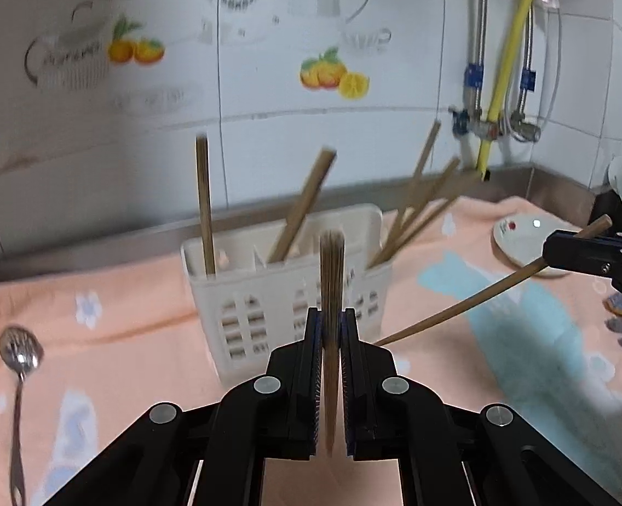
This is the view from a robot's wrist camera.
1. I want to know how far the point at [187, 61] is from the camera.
About 31.0cm
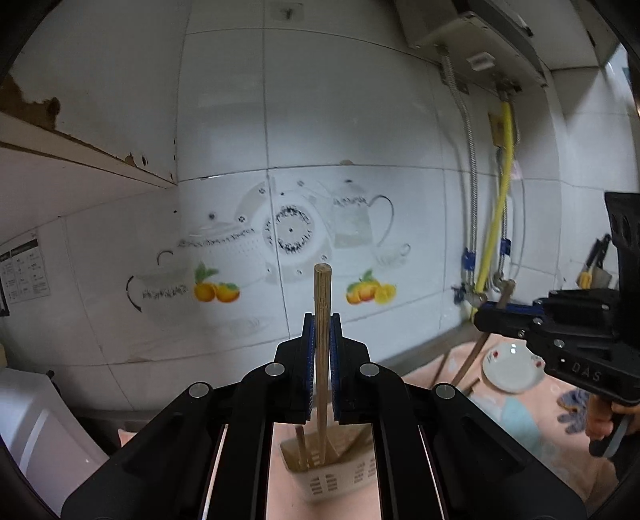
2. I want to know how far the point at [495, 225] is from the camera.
About 43.1cm
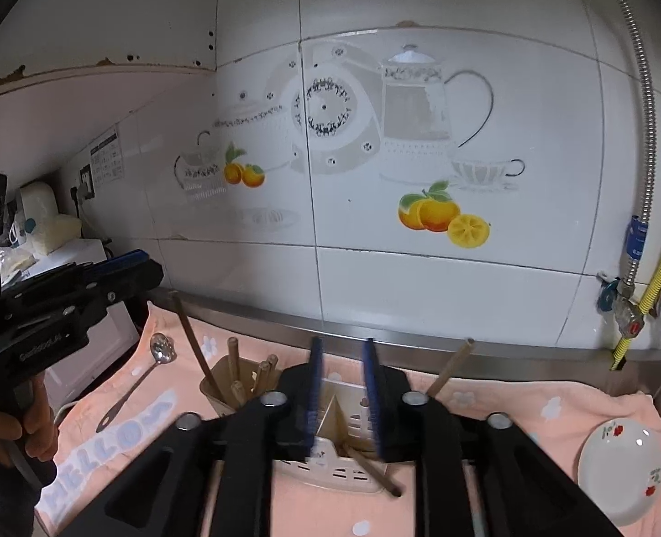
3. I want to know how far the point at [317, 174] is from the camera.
About 30.1cm
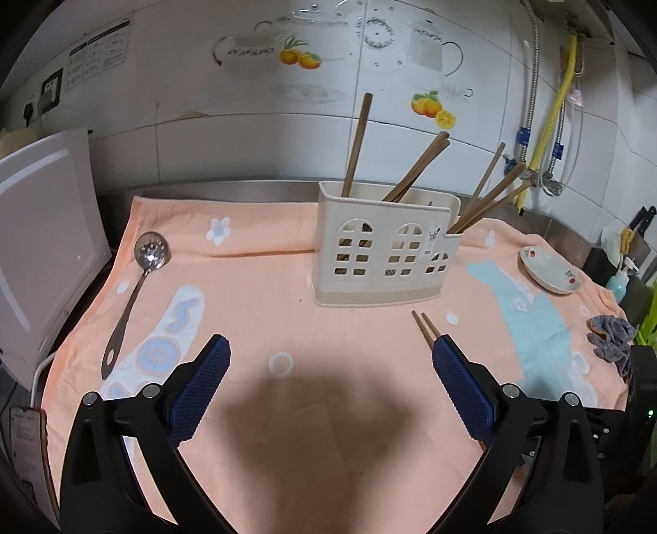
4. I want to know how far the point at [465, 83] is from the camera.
About 33.4cm
